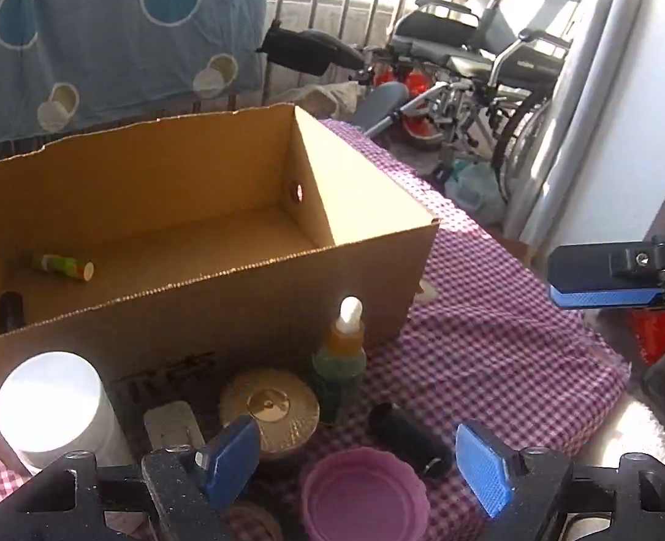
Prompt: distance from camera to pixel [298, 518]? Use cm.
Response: Around 21.3 cm.

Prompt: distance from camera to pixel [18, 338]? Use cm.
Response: Around 16.5 cm.

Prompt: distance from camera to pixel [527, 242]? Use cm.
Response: Around 123.0 cm.

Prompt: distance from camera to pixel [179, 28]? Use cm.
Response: Around 130.5 cm.

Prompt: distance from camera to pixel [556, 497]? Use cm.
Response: Around 7.1 cm.

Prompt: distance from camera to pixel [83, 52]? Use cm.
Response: Around 117.7 cm.

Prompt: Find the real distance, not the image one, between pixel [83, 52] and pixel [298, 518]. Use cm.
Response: Around 148.4 cm.

